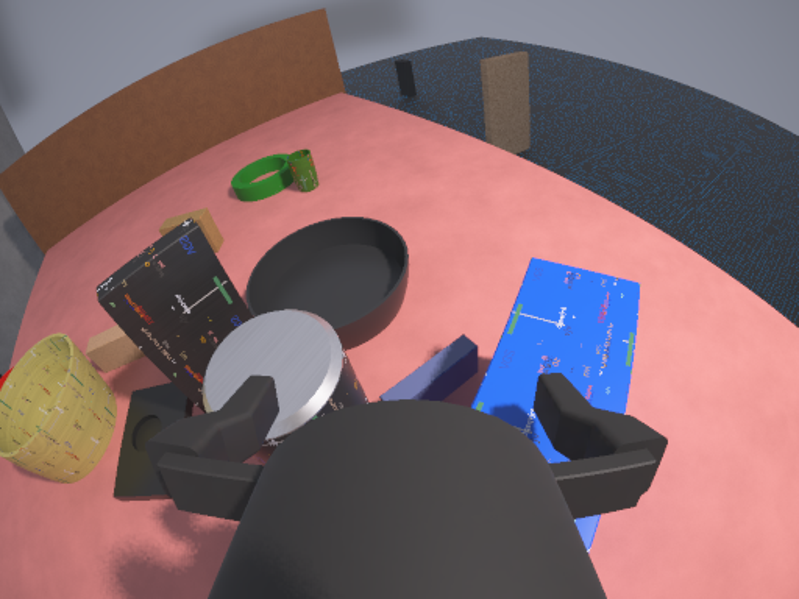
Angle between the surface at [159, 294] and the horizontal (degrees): 90°
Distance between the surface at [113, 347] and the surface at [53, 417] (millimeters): 117 mm
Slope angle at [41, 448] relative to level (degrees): 86°
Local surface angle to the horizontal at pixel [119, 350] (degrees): 90°
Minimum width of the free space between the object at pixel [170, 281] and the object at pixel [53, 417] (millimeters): 106 mm
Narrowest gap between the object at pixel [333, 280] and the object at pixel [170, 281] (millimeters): 5 mm
